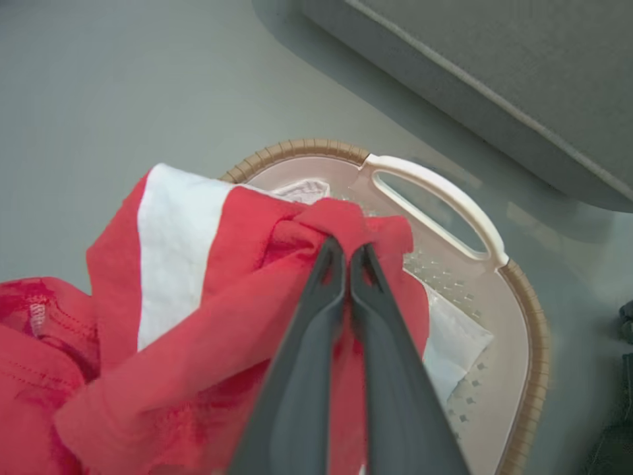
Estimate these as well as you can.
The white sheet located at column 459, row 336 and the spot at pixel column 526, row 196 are 25.7 cm apart.
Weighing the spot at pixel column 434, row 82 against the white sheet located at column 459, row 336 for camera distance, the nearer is the white sheet located at column 459, row 336.
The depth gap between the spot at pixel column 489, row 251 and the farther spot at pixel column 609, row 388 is 13.9 cm.
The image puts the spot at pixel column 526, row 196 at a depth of 40.4 cm.
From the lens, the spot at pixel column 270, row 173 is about 21.3 cm away.
